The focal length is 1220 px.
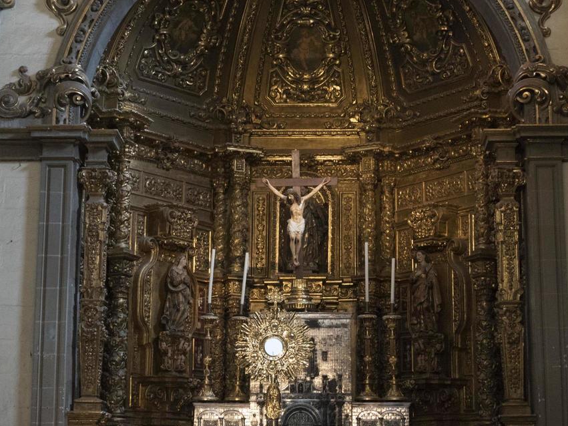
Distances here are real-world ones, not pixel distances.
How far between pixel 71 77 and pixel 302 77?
436 cm

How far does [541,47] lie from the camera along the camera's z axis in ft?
46.7

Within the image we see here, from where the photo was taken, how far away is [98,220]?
560 inches

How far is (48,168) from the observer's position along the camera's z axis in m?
14.1

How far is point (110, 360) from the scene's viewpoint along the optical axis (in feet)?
47.4

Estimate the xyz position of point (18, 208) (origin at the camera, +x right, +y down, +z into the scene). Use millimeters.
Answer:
(-3051, -50, 14016)

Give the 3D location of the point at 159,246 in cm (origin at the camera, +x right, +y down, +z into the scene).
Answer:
(-163, 43, 1593)

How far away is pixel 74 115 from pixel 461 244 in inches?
206

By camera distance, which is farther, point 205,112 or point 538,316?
point 205,112

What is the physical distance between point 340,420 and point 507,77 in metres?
4.62

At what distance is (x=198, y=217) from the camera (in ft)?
54.7

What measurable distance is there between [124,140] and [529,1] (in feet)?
17.1

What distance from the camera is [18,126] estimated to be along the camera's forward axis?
1414 cm

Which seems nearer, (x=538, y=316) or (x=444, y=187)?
(x=538, y=316)

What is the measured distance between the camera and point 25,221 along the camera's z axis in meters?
14.0

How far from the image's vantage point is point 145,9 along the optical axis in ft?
50.7

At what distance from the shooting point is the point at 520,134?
1393cm

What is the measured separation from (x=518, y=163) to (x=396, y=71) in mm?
3381

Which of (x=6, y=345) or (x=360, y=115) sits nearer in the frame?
(x=6, y=345)

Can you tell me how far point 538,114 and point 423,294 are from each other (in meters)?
3.11

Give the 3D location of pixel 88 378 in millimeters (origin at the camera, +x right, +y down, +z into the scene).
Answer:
(-2216, 1879, 13805)
